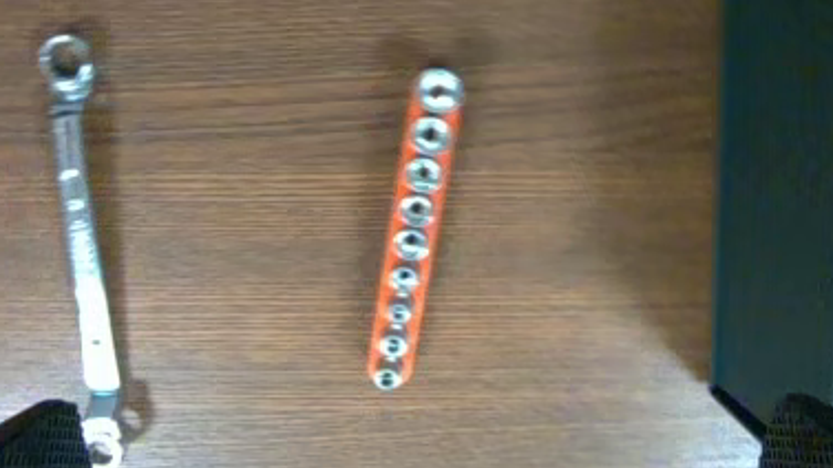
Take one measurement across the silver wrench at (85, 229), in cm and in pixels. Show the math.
Actual span ~ 16.9 cm
Edges: (62, 33), (114, 467)
Apparent span = sqrt((114 - 62)**2 + (467 - 33)**2) = 437 px
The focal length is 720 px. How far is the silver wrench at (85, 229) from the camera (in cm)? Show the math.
Depth = focal length * actual span / apparent span = 720 * 16.9 / 437 = 27.8 cm
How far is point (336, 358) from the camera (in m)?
0.28
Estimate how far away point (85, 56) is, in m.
0.27
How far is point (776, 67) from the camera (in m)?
0.23
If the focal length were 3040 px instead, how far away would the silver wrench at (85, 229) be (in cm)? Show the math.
Depth = focal length * actual span / apparent span = 3040 * 16.9 / 437 = 117.6 cm
